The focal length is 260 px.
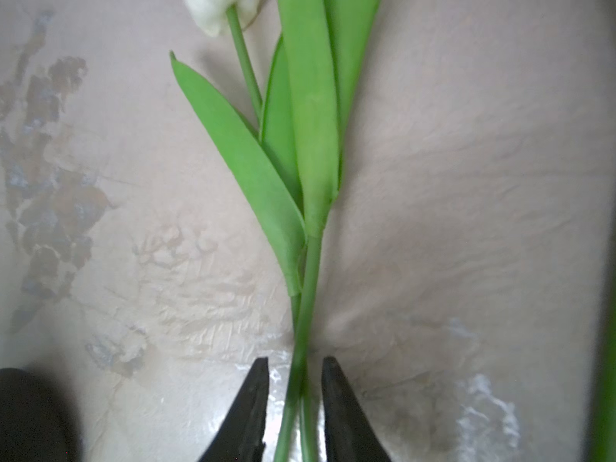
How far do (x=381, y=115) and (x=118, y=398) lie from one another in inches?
7.26

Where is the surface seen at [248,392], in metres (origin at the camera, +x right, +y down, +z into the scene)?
(-0.017, 0.044, 0.075)

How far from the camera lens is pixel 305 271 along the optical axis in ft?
0.32

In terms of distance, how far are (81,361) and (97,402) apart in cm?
2.4

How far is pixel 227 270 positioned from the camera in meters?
0.12

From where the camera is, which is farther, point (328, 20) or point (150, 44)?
point (150, 44)

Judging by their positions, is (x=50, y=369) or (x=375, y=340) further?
(x=50, y=369)

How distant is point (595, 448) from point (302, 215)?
0.364 feet

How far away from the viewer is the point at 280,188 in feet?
0.32

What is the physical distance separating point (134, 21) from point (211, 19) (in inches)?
2.59

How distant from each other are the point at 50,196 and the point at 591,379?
269 mm

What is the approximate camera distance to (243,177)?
0.333 feet

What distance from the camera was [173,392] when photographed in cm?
12.5

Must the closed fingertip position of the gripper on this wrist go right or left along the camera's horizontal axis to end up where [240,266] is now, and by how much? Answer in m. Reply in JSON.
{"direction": "left", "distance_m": 0.026}

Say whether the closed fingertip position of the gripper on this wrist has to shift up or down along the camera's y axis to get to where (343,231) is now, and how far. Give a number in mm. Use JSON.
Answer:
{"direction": "up", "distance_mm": 49}

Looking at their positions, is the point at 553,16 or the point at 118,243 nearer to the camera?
the point at 553,16

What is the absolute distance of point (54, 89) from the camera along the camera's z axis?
0.16m

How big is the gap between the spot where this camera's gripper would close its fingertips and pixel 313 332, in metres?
0.02

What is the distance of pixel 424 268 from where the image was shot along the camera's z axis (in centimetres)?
9.8

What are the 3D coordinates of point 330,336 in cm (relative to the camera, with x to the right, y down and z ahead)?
(0.9, 4.0, 10.6)

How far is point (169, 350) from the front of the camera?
0.417ft

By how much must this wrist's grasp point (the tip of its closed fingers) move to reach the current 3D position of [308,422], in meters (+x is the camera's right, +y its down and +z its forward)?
(0.006, 0.022, 0.009)

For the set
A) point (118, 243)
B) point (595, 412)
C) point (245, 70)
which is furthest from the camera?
point (118, 243)

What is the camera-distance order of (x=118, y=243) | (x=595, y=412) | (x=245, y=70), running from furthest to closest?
1. (x=118, y=243)
2. (x=245, y=70)
3. (x=595, y=412)

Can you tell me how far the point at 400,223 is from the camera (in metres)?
0.10

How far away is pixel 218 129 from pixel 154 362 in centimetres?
11.2

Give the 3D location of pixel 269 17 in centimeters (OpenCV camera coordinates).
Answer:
(-1.8, -9.4, 12.0)
